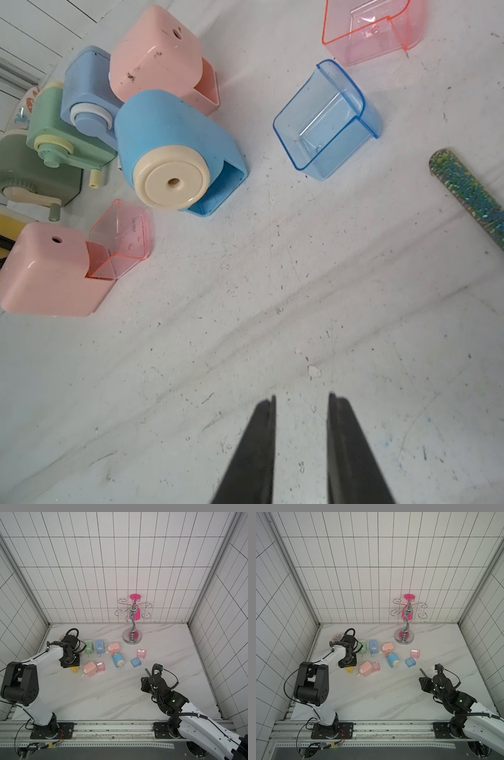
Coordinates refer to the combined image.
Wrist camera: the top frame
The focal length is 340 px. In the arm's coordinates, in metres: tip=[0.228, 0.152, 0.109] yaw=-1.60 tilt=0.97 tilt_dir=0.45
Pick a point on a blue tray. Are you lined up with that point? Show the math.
Blue tray: pixel (324, 124)
Where the gripper would land if lowered straight down: (409, 393)
Error right in the image ≈ -0.043 m
Error up in the image ≈ 0.166 m
Image right, in the arm's axes = (cos(yaw), sin(yaw)) = (cos(-1.60), sin(-1.60)) = (-0.029, -1.000)
Image up, in the arm's axes = (-sin(yaw), cos(yaw)) = (1.000, -0.029)
Move = error right × image right + error up × image up = -0.043 × (-0.029, -1.000) + 0.166 × (1.000, -0.029) = (0.167, 0.038) m
New position = tip + move = (0.228, 0.152) + (0.167, 0.038) = (0.395, 0.190) m
Length of the move = √(0.167² + 0.038²) = 0.171 m
Lined up (within 0.02 m)? 0.171 ≥ 0.02, so no
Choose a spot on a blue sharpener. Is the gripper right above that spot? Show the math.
Blue sharpener: pixel (173, 155)
Where the gripper would land if lowered straight down: (409, 393)
Error right in the image ≈ -0.112 m
Error up in the image ≈ 0.126 m
Image right, in the arm's axes = (cos(yaw), sin(yaw)) = (cos(-1.60), sin(-1.60)) = (-0.029, -1.000)
Image up, in the arm's axes = (-sin(yaw), cos(yaw)) = (1.000, -0.029)
Move = error right × image right + error up × image up = -0.112 × (-0.029, -1.000) + 0.126 × (1.000, -0.029) = (0.129, 0.108) m
New position = tip + move = (0.228, 0.152) + (0.129, 0.108) = (0.357, 0.260) m
Length of the move = √(0.129² + 0.108²) = 0.168 m
Lined up (within 0.02 m)? 0.168 ≥ 0.02, so no
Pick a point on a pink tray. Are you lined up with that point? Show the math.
Pink tray: pixel (375, 4)
Where the gripper would land if lowered straight down: (409, 393)
Error right in the image ≈ 0.004 m
Error up in the image ≈ 0.244 m
Image right, in the arm's axes = (cos(yaw), sin(yaw)) = (cos(-1.60), sin(-1.60)) = (-0.029, -1.000)
Image up, in the arm's axes = (-sin(yaw), cos(yaw)) = (1.000, -0.029)
Move = error right × image right + error up × image up = 0.004 × (-0.029, -1.000) + 0.244 × (1.000, -0.029) = (0.244, -0.011) m
New position = tip + move = (0.228, 0.152) + (0.244, -0.011) = (0.472, 0.141) m
Length of the move = √(0.244² + (-0.011)²) = 0.244 m
Lined up (within 0.02 m)? 0.244 ≥ 0.02, so no
